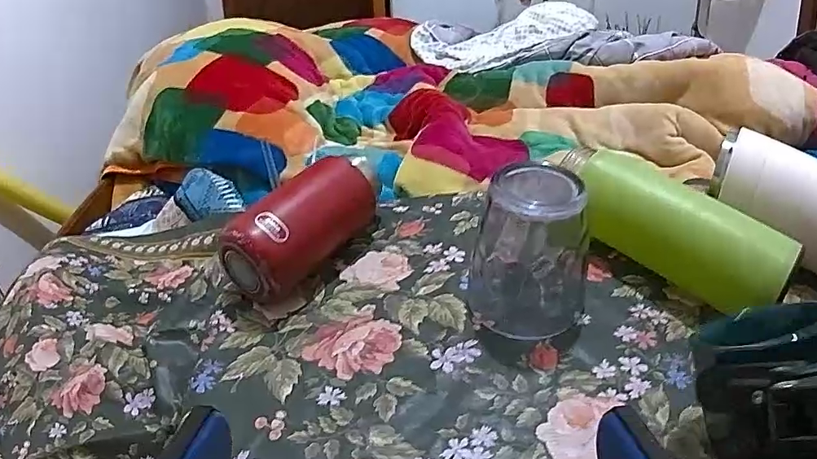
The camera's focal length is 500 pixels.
Input: Which vertical rule-of-thirds line is the red flask nearer to: right or left? Format: JSON
Output: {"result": "left"}
Input: If only the right half of the picture were kept, would the red flask be cropped out? Format: JSON
Output: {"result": "yes"}
